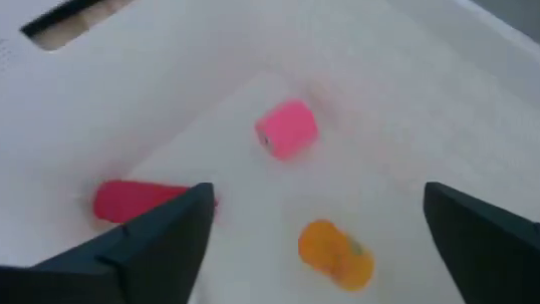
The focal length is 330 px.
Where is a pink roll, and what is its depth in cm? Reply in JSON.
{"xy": [286, 129], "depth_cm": 33.8}
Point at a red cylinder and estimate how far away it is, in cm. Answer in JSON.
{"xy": [132, 200], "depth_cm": 33.4}
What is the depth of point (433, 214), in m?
0.102
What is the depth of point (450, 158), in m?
0.259
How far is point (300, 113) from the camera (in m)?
0.346
